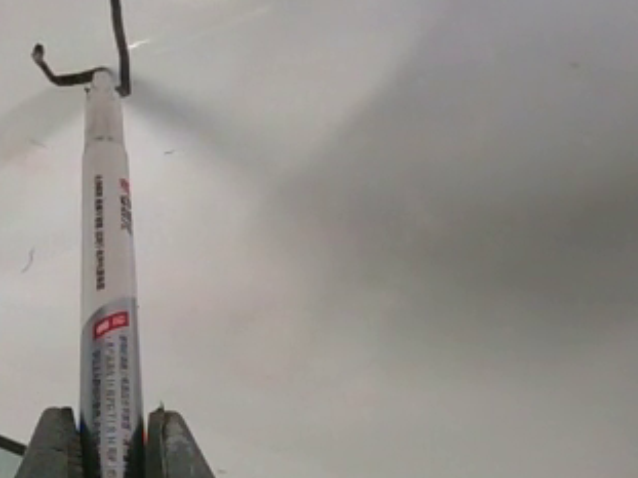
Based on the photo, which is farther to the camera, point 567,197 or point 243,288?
point 243,288

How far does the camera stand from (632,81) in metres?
0.201

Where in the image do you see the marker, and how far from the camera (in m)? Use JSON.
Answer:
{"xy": [109, 306], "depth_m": 0.150}

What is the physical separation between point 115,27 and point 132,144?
30 millimetres

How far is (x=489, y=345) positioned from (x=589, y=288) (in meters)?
0.029

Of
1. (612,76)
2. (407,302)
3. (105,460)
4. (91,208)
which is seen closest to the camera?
(105,460)

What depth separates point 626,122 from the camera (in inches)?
8.11

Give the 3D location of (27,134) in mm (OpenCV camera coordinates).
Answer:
(-74, -27, 218)

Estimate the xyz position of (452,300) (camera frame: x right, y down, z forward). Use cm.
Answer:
(3.2, 1.6, 23.5)

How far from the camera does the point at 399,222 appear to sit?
0.734 ft

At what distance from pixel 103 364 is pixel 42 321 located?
12.1 centimetres

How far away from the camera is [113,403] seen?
0.134m

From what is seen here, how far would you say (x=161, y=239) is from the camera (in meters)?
0.233

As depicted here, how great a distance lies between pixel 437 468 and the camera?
0.270 metres

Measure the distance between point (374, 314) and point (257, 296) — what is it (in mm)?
31

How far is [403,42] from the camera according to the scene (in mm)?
199

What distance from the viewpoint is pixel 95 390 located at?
137 mm

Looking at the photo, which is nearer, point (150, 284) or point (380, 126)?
point (380, 126)
